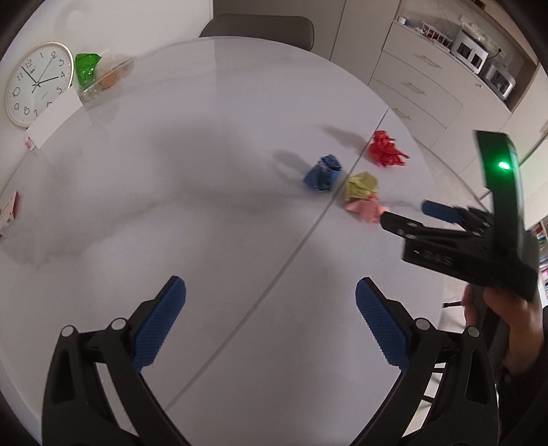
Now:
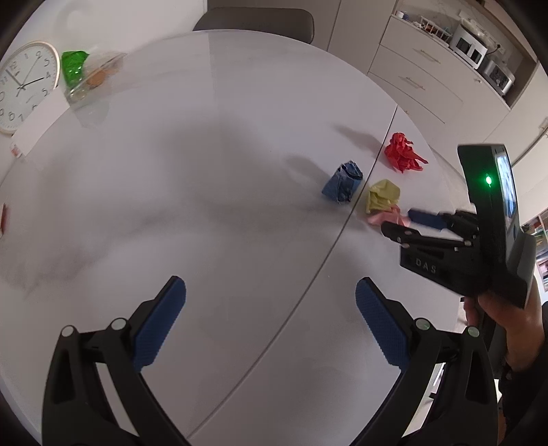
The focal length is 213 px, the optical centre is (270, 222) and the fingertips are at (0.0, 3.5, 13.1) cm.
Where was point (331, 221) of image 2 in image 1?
[312, 207]
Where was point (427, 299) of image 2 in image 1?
[412, 296]
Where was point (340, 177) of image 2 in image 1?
[320, 168]
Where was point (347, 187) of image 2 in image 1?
[327, 178]
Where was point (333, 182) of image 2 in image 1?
[314, 173]
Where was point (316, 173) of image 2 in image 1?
[301, 165]
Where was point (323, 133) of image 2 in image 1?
[310, 132]
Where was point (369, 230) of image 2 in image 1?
[348, 216]
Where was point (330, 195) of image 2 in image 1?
[311, 184]
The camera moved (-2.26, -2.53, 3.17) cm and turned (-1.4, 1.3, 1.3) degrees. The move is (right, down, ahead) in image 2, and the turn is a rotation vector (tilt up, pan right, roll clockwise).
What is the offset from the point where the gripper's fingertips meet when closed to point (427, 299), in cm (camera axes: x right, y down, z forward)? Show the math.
Match in image 1: (412, 296)
Lens distortion: too large to triangulate
Depth ~ 20.3 cm
Right of the camera ~ 20.1 cm
Down from the camera ~ 9.8 cm
Offset = (right, down, depth) - fingertips = (20.1, 9.8, 20.3) - (0.0, 3.5, 13.1) = (20.1, 6.3, 7.2) cm
Between the fingers? no
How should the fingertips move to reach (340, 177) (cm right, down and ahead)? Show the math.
Match in image 1: (320, 168)
Lens distortion: too large to triangulate
Depth ~ 21.9 cm
Right of the camera ~ 7.6 cm
Down from the camera ~ -5.0 cm
Offset = (right, down, depth) - fingertips = (7.6, -5.0, 21.9) - (0.0, 3.5, 13.1) = (7.6, -8.5, 8.8) cm
Between the fingers? no
